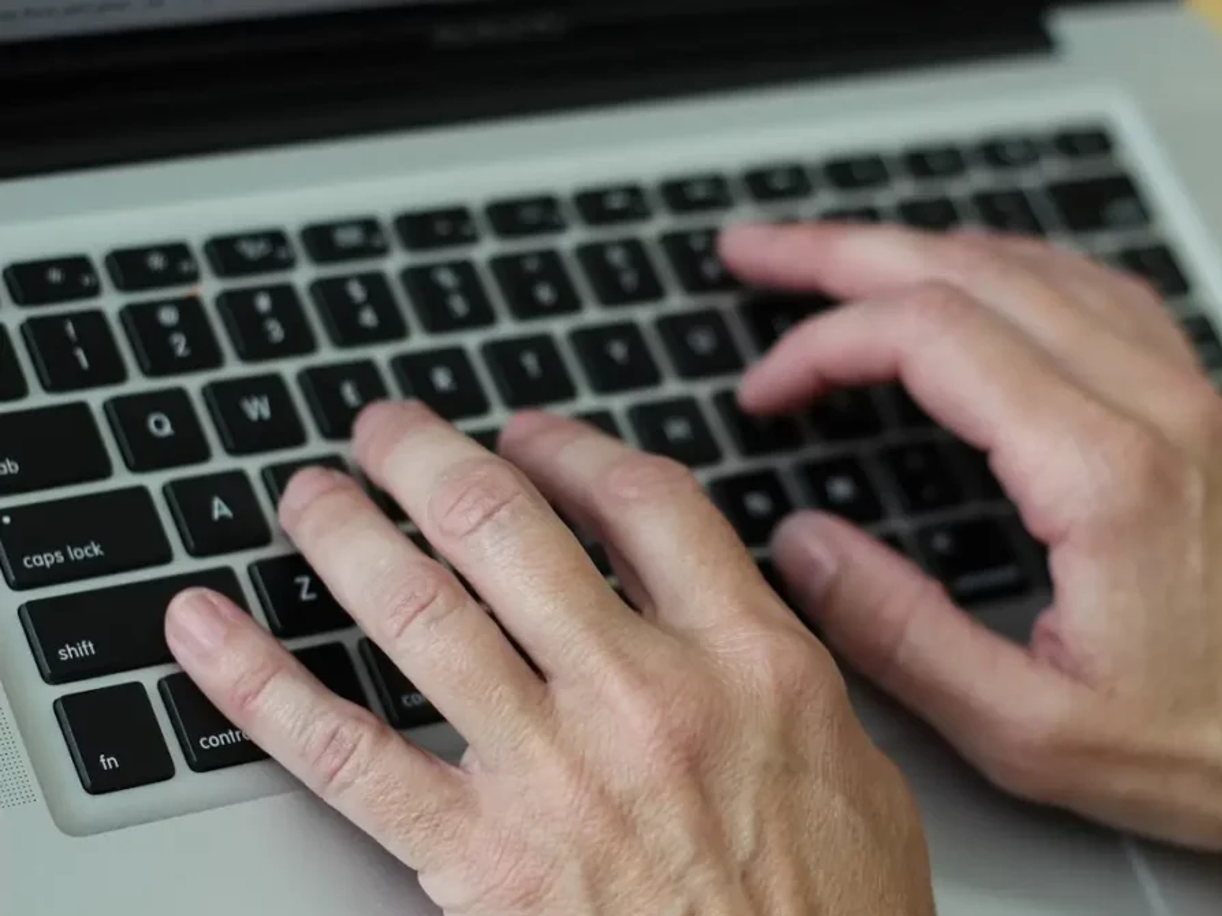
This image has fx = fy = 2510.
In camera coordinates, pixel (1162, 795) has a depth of 484 millimeters.
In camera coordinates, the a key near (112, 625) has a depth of 446 millimeters.
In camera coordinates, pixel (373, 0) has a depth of 531 millimeters.
